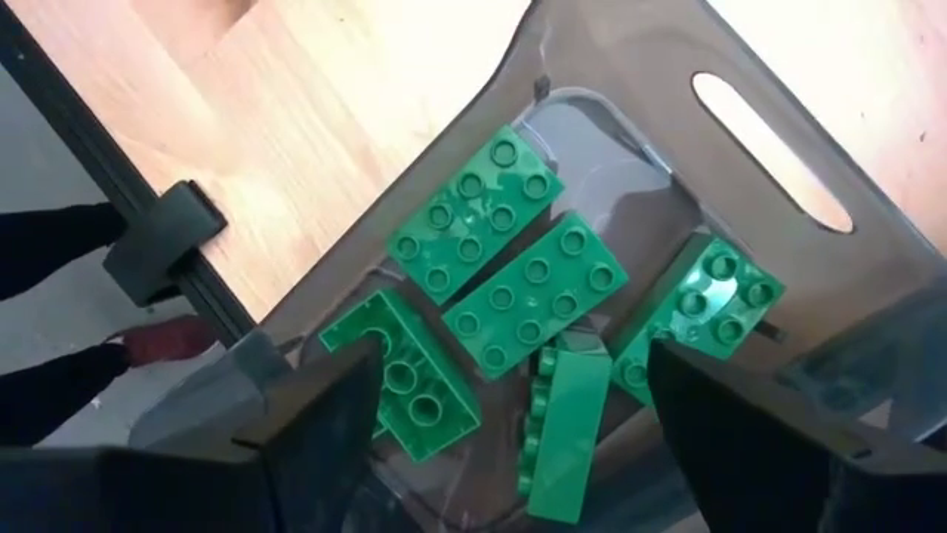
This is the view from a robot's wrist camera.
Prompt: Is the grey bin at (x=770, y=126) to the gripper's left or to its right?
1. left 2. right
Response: 2.

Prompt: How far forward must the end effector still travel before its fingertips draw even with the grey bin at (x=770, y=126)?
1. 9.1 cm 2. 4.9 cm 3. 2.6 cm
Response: 1.

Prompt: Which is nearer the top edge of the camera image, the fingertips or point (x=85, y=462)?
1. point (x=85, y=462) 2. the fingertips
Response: 2.

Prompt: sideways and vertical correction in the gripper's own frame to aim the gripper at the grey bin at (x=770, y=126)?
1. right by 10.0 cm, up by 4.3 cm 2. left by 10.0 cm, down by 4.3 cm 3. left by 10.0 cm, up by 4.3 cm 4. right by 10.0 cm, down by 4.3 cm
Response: 1.

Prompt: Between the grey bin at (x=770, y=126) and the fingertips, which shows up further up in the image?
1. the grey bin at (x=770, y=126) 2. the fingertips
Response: 1.

